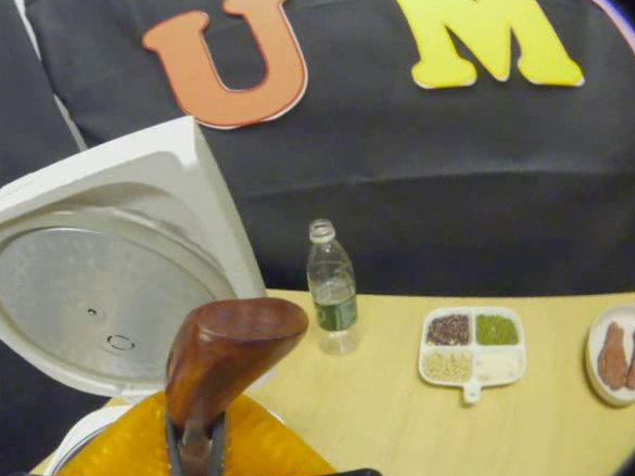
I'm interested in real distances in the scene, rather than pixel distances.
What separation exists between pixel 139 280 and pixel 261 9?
593 millimetres

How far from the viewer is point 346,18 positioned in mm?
494

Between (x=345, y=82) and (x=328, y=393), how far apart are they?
0.545 m

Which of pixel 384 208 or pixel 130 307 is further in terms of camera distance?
pixel 384 208

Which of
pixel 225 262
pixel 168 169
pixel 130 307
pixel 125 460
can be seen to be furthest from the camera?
pixel 130 307

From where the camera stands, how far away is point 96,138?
61.3 cm

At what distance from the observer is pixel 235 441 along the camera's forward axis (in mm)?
92

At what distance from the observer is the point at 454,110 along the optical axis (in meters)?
0.529

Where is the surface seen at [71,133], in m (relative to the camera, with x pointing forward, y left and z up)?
(0.543, 0.474, 0.256)

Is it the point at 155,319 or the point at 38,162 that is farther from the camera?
the point at 38,162

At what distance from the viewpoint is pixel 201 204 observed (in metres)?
0.131

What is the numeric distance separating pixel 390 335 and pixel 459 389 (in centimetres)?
15.8

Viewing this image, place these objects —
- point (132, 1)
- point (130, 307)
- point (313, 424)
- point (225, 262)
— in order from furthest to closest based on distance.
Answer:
1. point (132, 1)
2. point (313, 424)
3. point (130, 307)
4. point (225, 262)

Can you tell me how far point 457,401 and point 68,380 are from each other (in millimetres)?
442

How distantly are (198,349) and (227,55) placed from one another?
0.630m

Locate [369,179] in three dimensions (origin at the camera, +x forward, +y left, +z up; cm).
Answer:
(61.6, -9.8, 11.6)

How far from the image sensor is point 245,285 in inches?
6.16

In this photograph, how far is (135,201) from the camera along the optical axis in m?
0.137

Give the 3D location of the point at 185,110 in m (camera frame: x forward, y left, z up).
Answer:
(0.591, 0.233, 0.284)

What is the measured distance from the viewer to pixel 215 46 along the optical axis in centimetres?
53.3

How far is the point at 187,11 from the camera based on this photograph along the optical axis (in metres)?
0.492

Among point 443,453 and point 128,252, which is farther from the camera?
point 443,453

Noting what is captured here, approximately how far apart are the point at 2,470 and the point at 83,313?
1169 millimetres
